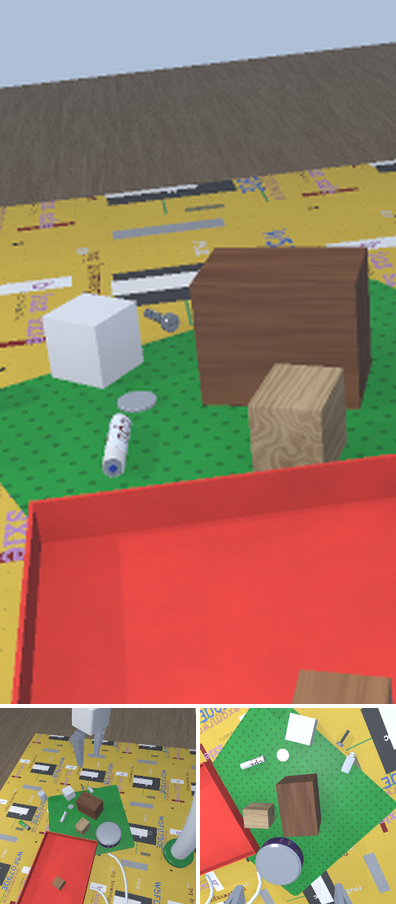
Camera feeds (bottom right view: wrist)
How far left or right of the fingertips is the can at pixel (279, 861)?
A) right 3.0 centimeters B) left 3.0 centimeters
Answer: B) left 3.0 centimeters
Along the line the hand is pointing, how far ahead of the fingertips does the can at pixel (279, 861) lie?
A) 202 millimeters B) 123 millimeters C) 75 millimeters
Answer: A) 202 millimeters
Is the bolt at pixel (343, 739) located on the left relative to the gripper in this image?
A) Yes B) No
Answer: B) No
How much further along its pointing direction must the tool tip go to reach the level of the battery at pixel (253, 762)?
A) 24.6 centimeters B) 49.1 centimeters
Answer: A) 24.6 centimeters
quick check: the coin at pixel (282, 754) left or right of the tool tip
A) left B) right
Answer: A) left
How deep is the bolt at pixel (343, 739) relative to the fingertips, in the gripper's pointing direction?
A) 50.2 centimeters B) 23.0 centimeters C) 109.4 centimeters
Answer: B) 23.0 centimeters
